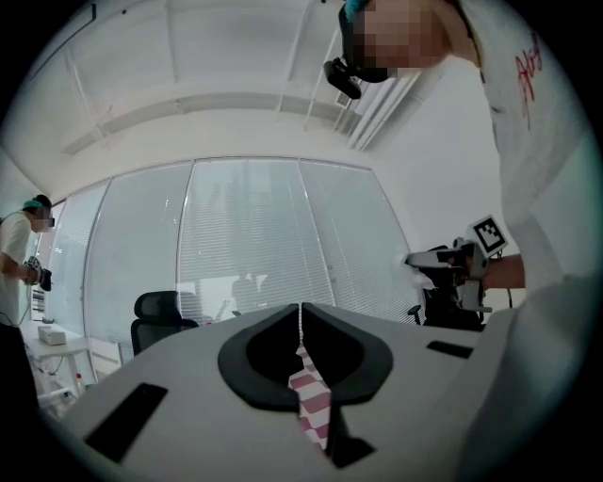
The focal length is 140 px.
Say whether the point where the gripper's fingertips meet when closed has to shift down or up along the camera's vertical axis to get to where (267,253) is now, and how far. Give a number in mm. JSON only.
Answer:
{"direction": "down", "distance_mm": 56}

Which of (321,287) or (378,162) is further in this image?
(378,162)

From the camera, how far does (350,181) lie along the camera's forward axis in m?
1.61

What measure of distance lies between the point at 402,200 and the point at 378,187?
0.36 m

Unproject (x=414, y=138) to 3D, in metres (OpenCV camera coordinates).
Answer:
(1.507, -1.344, 1.361)

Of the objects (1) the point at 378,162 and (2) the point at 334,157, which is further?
(1) the point at 378,162

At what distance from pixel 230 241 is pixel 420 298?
2020mm

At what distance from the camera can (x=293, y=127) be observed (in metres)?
1.71

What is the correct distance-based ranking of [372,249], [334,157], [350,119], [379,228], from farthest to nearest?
[350,119] > [334,157] > [379,228] > [372,249]

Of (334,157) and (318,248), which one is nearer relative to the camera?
(318,248)

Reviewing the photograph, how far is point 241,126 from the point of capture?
4.782 feet

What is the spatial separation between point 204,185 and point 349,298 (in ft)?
5.12

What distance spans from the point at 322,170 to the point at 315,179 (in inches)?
7.82

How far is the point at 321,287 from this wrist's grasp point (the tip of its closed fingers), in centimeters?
99.6

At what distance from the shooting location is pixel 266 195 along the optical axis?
1.20 meters

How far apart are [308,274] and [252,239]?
1.638 feet

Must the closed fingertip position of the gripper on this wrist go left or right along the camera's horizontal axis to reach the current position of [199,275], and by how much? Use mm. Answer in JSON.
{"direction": "left", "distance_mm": 704}

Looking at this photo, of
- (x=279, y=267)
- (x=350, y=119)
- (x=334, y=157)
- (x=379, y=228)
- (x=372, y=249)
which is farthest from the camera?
(x=350, y=119)

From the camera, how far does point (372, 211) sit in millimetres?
1517

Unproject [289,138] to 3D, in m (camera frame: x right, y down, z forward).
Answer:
(-0.149, -1.279, 1.587)

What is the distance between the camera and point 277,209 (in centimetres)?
118.0

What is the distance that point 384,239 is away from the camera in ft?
4.63

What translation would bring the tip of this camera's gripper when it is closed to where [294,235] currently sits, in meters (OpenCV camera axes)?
(-0.065, -0.079, 1.028)

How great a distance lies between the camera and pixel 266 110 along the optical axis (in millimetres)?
1734

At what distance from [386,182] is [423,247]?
1044 millimetres

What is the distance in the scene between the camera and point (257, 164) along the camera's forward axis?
4.298 feet

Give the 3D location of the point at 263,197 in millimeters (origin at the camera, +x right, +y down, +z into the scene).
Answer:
(-332, -365, 1188)
